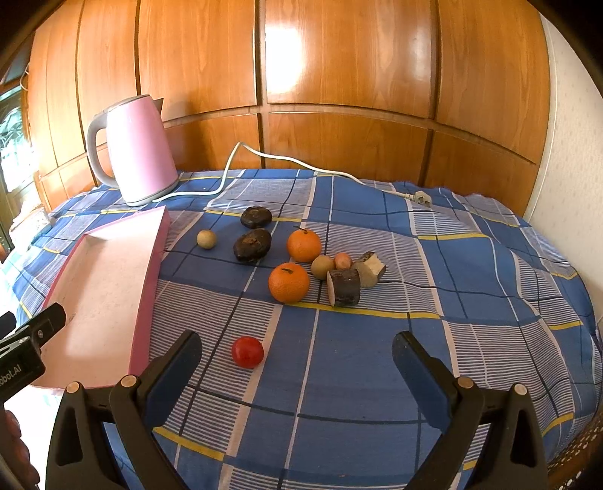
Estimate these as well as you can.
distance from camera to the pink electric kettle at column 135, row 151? 35.0 cm.
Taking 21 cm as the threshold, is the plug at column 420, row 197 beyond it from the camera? Yes.
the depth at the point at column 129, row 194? 39.8 cm.
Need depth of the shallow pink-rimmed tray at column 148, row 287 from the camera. 20.4 cm.
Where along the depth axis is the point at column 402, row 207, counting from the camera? 34.7 cm.
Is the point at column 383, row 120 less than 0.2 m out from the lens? No.
